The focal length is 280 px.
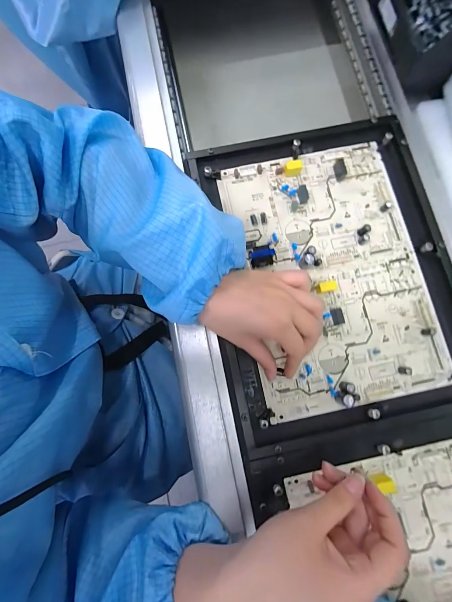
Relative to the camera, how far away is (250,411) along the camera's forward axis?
0.296 meters

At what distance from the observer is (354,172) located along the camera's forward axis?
0.336 metres

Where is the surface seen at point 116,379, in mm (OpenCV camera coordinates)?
(-151, 108, 396)

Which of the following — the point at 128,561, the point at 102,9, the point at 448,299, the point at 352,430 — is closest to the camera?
the point at 128,561

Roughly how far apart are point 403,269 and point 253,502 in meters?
0.286

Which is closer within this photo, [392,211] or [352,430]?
[352,430]

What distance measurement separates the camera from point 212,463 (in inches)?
10.90

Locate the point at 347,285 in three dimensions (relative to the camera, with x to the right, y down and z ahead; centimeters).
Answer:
(13.5, -1.8, 31.5)

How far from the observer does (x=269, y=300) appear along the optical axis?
0.242 m

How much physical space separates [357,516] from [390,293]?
21.2cm

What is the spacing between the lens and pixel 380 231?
0.323 meters

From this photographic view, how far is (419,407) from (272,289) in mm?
198

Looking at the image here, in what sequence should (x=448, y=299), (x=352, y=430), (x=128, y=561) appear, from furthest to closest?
(x=448, y=299), (x=352, y=430), (x=128, y=561)

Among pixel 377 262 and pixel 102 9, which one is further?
pixel 102 9

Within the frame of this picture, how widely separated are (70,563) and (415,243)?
1.533 ft

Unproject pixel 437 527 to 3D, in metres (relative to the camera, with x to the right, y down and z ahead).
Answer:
(0.201, 0.215, 0.276)

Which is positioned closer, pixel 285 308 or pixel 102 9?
pixel 285 308

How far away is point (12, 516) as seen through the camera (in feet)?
0.649

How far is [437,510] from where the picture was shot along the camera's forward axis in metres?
0.278

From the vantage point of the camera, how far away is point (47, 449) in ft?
0.683

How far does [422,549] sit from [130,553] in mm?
266

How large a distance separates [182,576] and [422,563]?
0.731 feet

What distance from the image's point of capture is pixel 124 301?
0.453 meters
